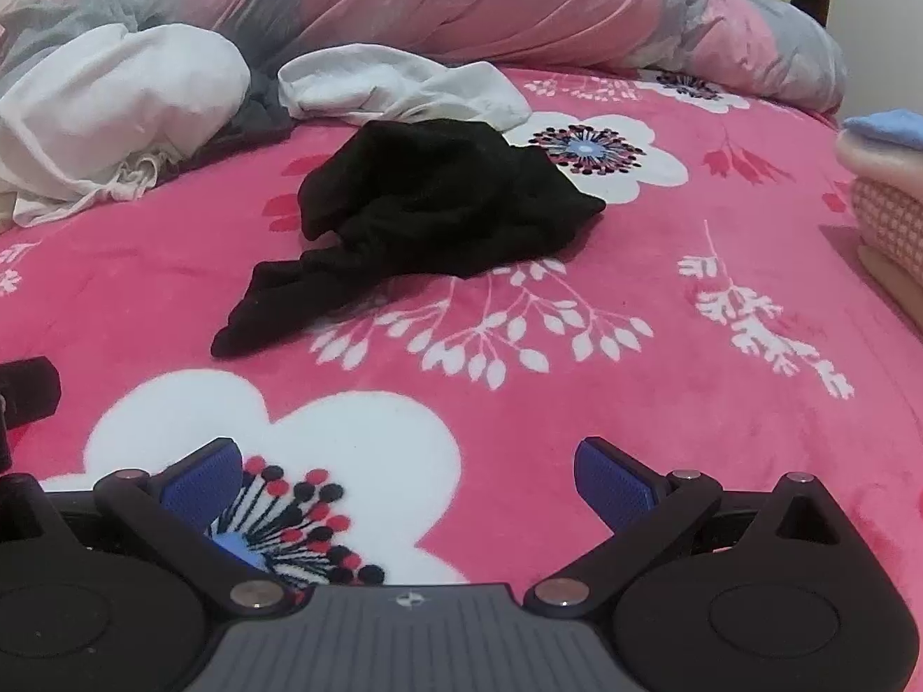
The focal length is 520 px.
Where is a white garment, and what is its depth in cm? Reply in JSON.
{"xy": [358, 82], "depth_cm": 57.4}
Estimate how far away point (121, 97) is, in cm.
44.8
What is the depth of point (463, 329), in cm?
30.9
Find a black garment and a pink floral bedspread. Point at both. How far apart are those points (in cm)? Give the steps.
Black garment: at (435, 196), depth: about 32.8 cm
Pink floral bedspread: at (715, 332), depth: about 29.6 cm
Difference across the image: about 20.0 cm
Depth difference = 32.8 - 29.6 = 3.2 cm
Total distance = sqrt(difference across the image^2 + depth difference^2) = sqrt(20.0^2 + 3.2^2) = 20.3 cm
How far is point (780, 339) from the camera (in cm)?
28.8
